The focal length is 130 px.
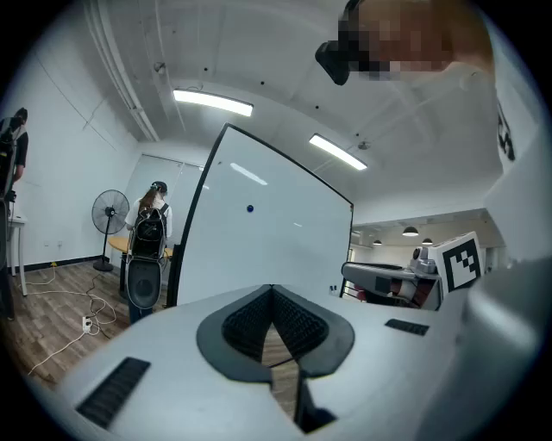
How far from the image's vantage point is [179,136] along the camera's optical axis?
7.046ft

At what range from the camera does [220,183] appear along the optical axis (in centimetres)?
48.9

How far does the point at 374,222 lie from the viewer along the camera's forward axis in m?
2.895

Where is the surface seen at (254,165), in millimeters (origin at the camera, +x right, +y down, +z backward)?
(-98, -256, -569)

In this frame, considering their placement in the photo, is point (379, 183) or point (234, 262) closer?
point (234, 262)

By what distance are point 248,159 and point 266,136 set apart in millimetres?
2511

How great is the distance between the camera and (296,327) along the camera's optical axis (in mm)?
72

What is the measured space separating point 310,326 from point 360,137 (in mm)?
3309

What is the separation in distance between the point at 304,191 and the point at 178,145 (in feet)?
9.802

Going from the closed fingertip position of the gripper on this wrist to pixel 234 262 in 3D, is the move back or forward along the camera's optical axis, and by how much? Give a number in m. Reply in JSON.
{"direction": "forward", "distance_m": 0.404}

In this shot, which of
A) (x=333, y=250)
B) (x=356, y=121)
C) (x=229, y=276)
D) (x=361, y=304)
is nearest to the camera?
(x=361, y=304)

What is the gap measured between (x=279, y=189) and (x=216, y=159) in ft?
1.073

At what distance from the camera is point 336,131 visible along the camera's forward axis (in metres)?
2.213

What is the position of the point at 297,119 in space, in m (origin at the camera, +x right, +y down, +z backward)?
(0.403, -1.884, -2.025)

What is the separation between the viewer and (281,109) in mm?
1892

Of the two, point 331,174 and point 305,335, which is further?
point 331,174

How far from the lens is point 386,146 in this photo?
6.285ft

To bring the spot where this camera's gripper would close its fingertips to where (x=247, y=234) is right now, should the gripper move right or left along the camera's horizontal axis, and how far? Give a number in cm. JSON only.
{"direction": "left", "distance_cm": 12.9}

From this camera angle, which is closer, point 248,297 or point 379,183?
point 248,297

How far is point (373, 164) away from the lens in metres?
2.464

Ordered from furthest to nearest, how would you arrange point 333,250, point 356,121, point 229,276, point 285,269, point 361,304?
1. point 356,121
2. point 333,250
3. point 285,269
4. point 229,276
5. point 361,304

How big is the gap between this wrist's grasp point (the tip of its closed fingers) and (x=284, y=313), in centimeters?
3.0

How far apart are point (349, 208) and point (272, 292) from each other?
1186mm

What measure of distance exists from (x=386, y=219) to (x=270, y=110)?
11.474 ft

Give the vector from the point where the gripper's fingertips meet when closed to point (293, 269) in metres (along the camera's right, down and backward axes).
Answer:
(0.094, 0.213, -0.581)

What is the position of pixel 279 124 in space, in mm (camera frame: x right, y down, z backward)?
(90, -1890, -2195)

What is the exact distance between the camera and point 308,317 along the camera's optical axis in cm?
6.4
